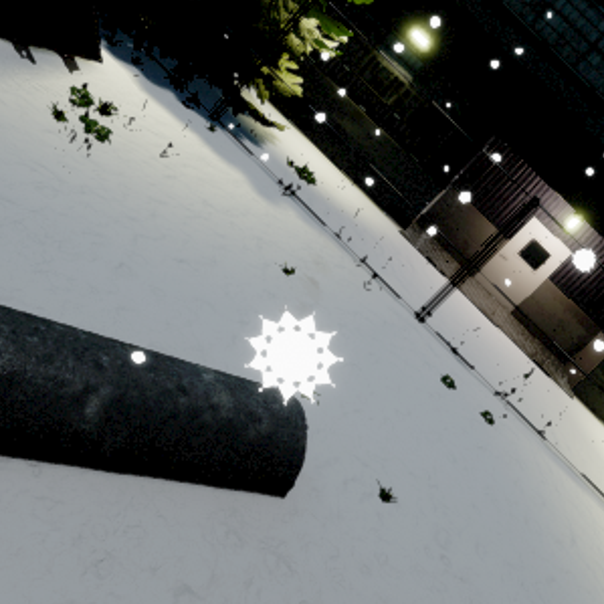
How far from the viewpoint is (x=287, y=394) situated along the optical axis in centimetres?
109

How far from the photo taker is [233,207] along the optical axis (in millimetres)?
9852

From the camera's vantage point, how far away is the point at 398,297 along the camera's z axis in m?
11.9

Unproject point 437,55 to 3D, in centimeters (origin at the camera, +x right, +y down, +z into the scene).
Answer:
(339, -616, 1532)

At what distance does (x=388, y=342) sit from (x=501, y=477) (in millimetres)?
2578

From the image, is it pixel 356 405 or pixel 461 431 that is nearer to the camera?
pixel 356 405

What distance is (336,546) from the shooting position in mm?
5717

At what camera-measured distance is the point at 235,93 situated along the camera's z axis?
1208 cm

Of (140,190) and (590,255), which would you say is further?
(140,190)

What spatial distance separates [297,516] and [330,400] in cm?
197

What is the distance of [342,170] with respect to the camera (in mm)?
16824

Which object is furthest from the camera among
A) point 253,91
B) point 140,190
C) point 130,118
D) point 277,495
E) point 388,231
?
point 253,91

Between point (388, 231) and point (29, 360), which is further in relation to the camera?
point (388, 231)

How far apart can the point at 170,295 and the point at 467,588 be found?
4174mm

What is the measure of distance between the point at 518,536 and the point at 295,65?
11.6 metres

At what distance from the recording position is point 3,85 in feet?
25.8

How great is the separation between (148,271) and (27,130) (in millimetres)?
2133

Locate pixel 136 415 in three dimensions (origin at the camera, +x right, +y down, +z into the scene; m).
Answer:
(-1.07, 0.74, 4.75)

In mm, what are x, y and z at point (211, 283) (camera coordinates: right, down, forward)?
(-966, -236, 7667)

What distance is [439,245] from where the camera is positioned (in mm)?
18291

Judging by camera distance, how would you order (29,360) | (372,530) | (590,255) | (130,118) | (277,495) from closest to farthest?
1. (29,360)
2. (590,255)
3. (277,495)
4. (372,530)
5. (130,118)

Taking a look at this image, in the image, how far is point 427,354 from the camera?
10.8m

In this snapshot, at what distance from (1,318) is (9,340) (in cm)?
18
